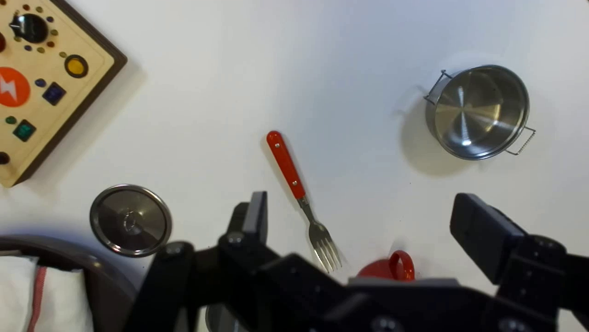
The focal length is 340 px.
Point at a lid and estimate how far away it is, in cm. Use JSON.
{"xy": [129, 212], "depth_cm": 41.6}
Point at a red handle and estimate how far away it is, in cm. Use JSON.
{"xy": [274, 139], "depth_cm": 38.0}
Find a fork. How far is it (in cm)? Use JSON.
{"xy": [320, 238], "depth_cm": 42.3}
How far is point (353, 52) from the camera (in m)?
0.365
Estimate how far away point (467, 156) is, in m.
0.355
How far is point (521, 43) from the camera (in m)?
0.366
